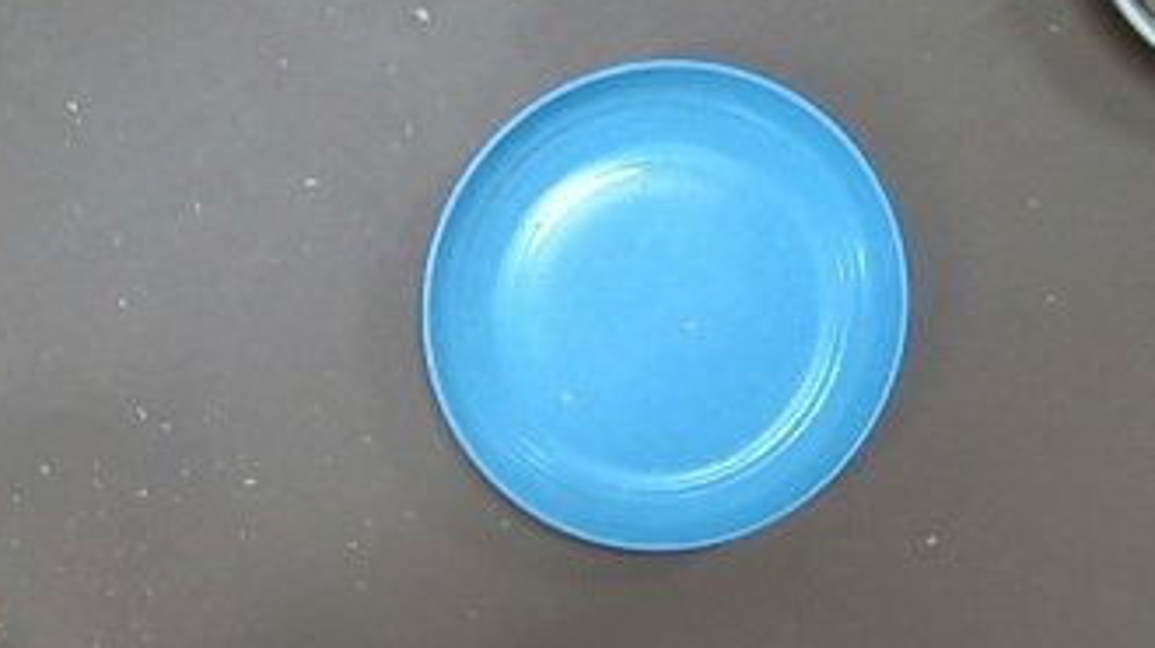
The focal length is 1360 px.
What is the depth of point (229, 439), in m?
0.581
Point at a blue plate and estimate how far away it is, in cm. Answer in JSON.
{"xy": [666, 257], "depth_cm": 56.1}
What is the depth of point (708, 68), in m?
0.535
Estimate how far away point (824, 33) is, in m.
0.556
